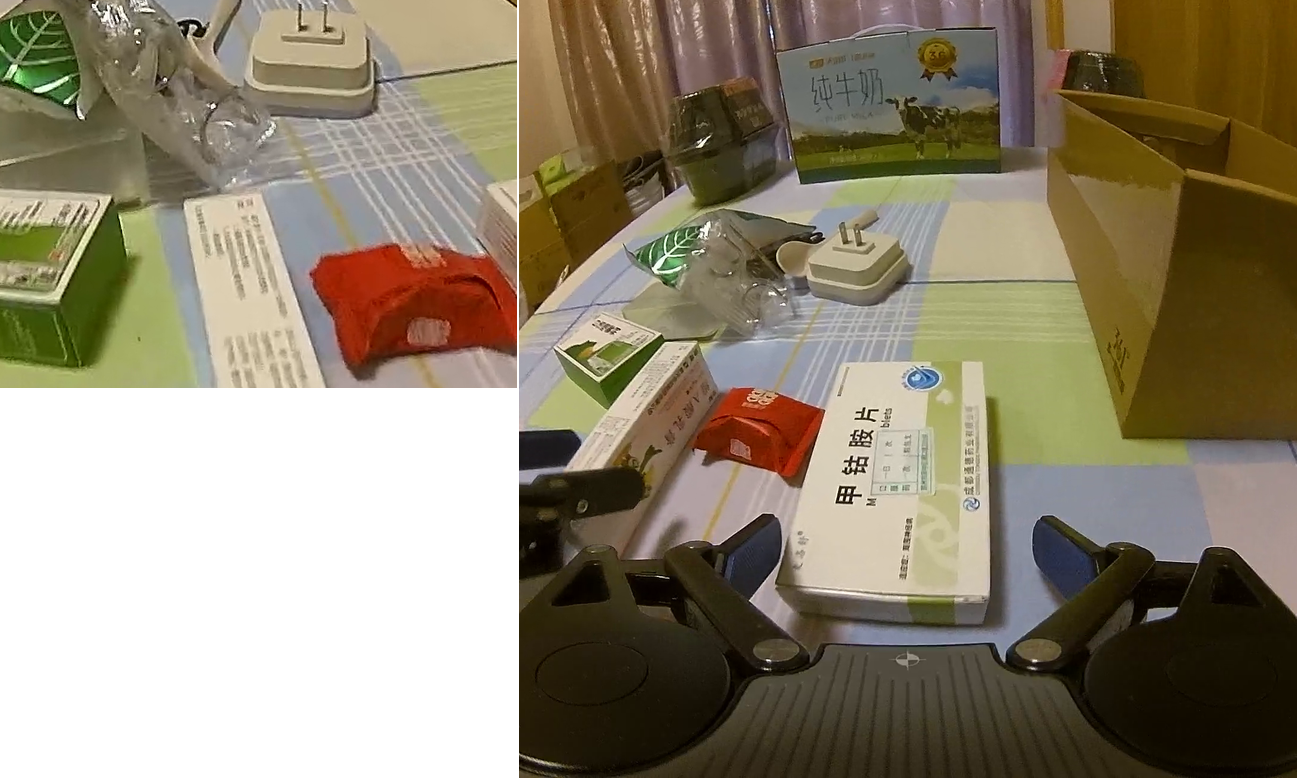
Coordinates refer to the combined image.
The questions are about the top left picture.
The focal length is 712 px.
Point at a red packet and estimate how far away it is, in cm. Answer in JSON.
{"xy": [418, 302], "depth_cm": 21.6}
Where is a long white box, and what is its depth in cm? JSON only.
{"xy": [271, 379], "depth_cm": 17.2}
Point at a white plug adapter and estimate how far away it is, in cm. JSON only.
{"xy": [314, 66], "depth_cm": 32.3}
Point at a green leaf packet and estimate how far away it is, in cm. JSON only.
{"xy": [7, 66], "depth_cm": 26.6}
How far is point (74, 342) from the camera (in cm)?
21.7
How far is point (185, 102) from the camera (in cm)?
27.7
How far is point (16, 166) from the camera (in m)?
0.266
